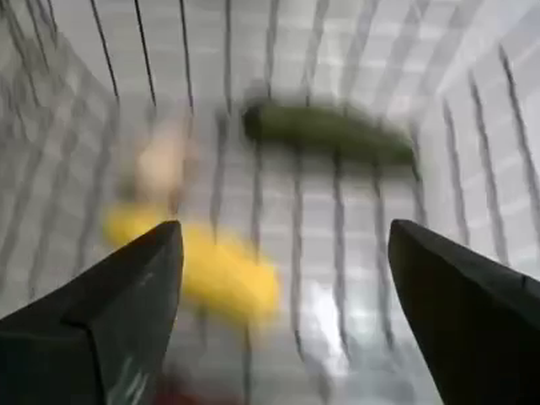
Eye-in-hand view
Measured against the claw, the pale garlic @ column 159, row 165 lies left.
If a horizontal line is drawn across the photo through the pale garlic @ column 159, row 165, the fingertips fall below it.
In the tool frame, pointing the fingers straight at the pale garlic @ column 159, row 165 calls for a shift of 7.6 cm to the left and 5.6 cm down.
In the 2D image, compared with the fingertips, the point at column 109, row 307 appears lower.
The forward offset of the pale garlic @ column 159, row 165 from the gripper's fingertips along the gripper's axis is 20.6 cm.
